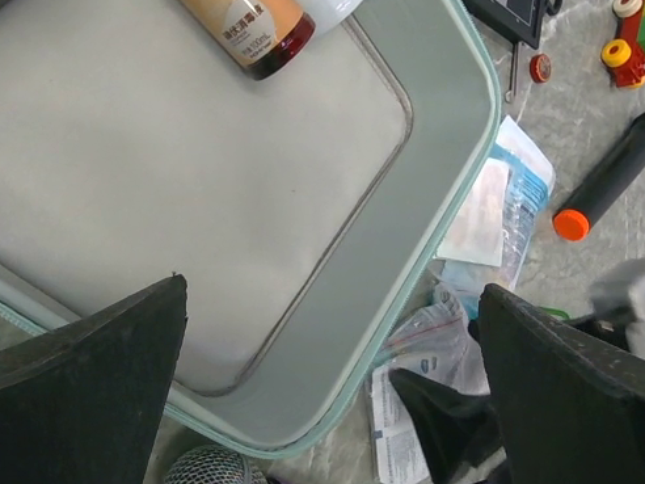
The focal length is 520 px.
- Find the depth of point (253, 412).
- ~25.9cm
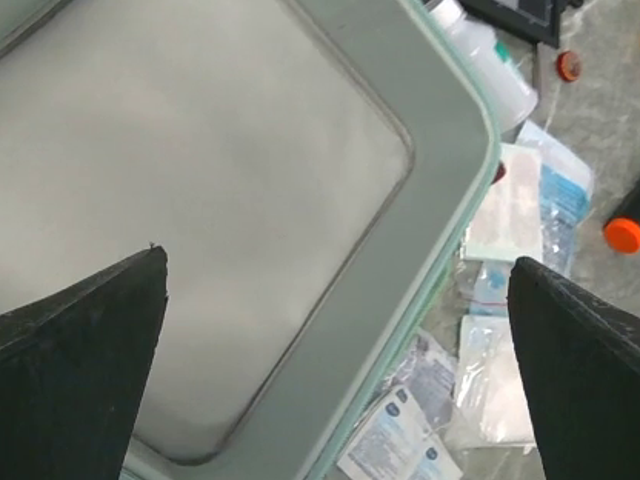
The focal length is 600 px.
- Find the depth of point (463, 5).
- ~41.3cm
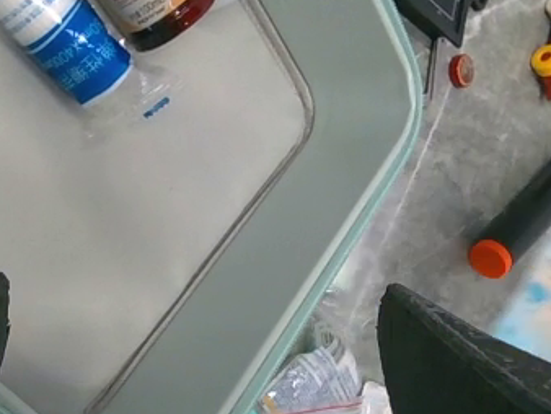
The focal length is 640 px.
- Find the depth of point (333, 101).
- ~37.4cm
